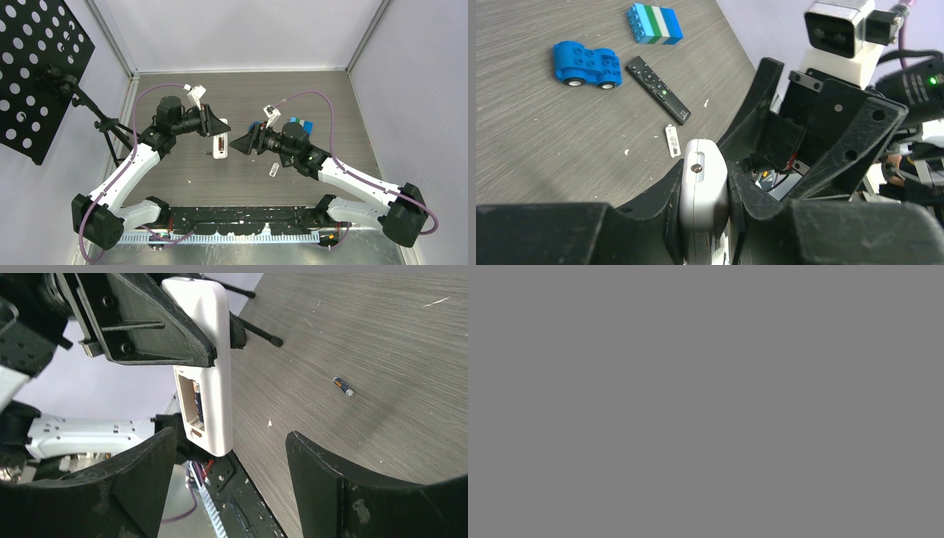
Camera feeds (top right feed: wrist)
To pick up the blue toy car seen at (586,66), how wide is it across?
The real width of the blue toy car seen at (586,66) is roughly 2.0 inches.
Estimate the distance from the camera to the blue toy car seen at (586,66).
The blue toy car seen at (586,66) sits 13.3 inches from the camera.
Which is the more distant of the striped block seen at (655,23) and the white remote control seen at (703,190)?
Given the striped block seen at (655,23) and the white remote control seen at (703,190), the farther one from the lens is the striped block.
